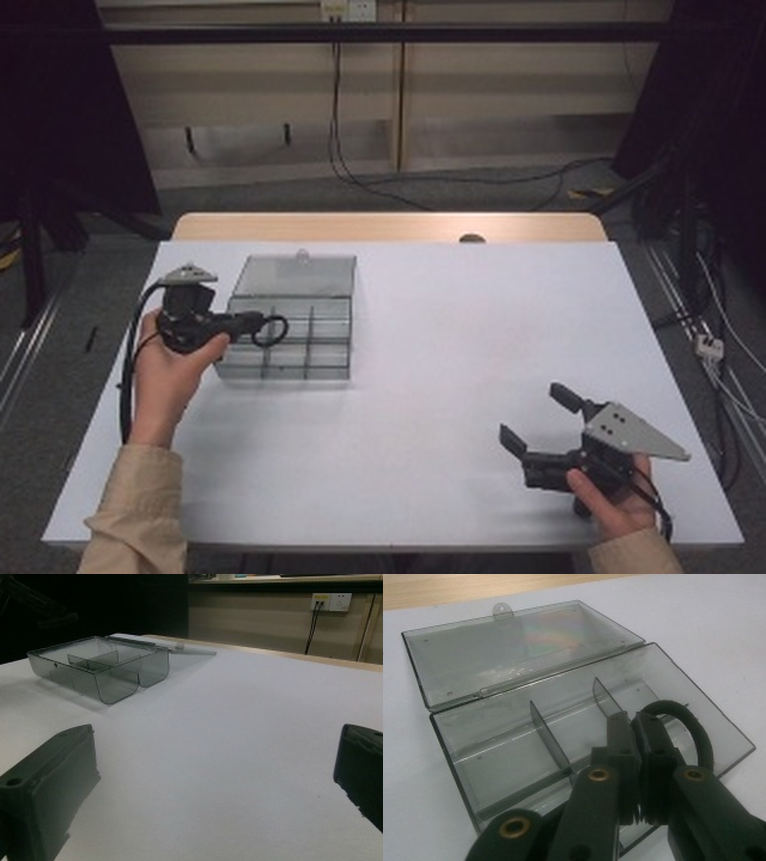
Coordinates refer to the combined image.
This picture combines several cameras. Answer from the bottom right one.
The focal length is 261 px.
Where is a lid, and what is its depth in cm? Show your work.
Position in the image: (509, 645)
Edges: (416, 672), (604, 615)
Apparent span = sqrt((604 - 416)^2 + (672 - 615)^2) = 196 px
Real span: about 19.8 cm
Depth = focal length * real span / apparent span = 261 * 19.8 / 196 = 26.4 cm
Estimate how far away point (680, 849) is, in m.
0.070
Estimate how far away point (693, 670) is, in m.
0.293
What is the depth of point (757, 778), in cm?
23.1
